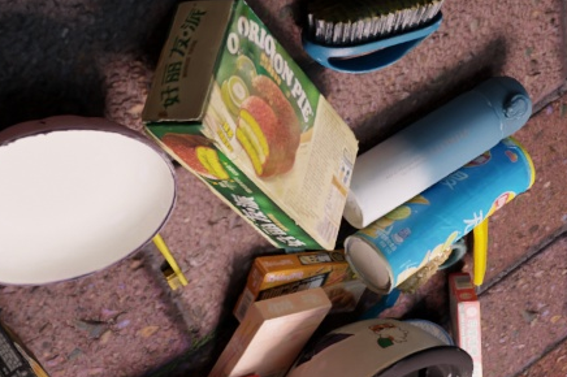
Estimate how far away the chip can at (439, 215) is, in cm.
122.0
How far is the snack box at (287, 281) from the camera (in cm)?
123.8
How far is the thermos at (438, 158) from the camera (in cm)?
118.7
